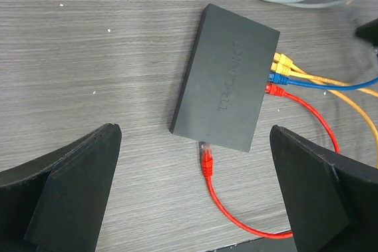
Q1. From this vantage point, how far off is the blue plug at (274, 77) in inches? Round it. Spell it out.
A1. thirteen inches

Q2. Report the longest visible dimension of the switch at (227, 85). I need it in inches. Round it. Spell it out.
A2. six inches

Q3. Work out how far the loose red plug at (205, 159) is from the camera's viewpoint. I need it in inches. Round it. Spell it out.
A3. thirteen inches

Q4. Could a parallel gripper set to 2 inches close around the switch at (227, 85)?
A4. no

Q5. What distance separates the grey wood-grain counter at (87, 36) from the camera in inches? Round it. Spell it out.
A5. eleven inches

